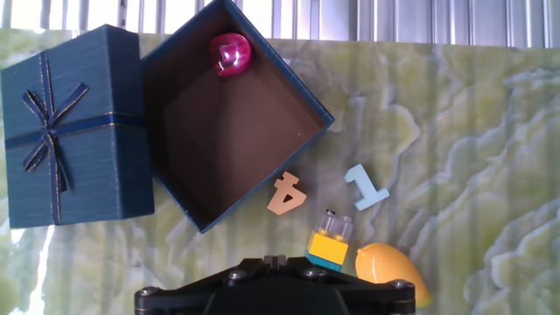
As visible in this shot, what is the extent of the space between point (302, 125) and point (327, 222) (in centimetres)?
9.9

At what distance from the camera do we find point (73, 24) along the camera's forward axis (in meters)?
0.404

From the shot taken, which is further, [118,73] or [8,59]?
[8,59]

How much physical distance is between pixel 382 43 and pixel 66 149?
30.9 cm

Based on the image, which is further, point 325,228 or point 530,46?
point 530,46

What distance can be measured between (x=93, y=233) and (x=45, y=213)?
0.062 meters

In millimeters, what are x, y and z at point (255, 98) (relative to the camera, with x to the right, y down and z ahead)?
(-27, -56, 397)

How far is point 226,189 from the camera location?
390 millimetres

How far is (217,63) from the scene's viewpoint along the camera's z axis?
38.8 cm

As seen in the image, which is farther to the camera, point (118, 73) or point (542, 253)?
point (542, 253)

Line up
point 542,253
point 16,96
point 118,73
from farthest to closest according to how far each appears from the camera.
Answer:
point 542,253
point 16,96
point 118,73

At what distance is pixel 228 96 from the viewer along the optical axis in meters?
0.397

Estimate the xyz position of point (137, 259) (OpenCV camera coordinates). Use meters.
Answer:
(-0.142, 0.103, 0.387)

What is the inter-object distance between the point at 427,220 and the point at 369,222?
56 millimetres

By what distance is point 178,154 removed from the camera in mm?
393

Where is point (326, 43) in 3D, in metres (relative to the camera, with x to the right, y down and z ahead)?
(0.044, -0.113, 0.403)

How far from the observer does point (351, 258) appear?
0.385 metres

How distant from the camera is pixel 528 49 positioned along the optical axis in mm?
403

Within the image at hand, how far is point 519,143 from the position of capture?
39.5 centimetres

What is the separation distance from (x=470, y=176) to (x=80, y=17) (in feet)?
1.391

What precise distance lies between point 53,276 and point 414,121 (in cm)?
38.5

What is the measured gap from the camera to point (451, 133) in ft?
1.297

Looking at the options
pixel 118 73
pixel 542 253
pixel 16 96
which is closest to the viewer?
pixel 118 73
